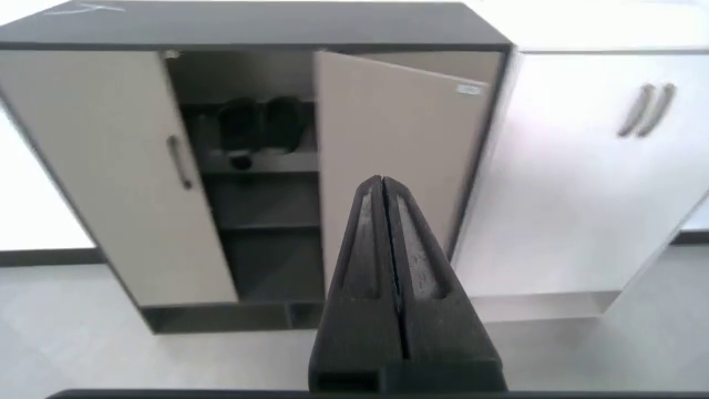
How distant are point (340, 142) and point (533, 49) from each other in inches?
9.50

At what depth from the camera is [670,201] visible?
0.58m

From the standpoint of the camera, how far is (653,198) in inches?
22.76

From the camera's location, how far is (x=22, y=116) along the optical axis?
0.41 m

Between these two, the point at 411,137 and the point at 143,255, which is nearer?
the point at 411,137

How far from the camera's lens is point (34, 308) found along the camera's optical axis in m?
0.76

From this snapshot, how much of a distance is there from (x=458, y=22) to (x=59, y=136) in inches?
20.24

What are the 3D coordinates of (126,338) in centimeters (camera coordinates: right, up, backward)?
(-45.7, -27.2, -72.4)

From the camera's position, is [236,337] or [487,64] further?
[236,337]

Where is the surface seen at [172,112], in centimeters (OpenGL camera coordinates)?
(-21.3, 10.7, -42.4)

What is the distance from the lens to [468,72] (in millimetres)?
416

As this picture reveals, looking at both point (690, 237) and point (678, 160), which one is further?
point (690, 237)

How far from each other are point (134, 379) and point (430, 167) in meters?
0.67

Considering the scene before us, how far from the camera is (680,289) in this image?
2.871ft

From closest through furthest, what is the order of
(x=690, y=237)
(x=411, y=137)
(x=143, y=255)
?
(x=411, y=137)
(x=143, y=255)
(x=690, y=237)

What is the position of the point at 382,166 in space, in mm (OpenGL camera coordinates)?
(35, 45, -441)

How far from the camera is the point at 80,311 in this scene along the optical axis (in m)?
0.76

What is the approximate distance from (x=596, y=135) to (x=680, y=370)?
603 millimetres

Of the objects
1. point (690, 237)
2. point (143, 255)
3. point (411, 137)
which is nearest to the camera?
point (411, 137)

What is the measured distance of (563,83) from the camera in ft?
1.41

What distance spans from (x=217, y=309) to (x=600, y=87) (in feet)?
2.51

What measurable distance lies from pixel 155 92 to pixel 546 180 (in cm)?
52.8

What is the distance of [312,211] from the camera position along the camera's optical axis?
65.0 centimetres
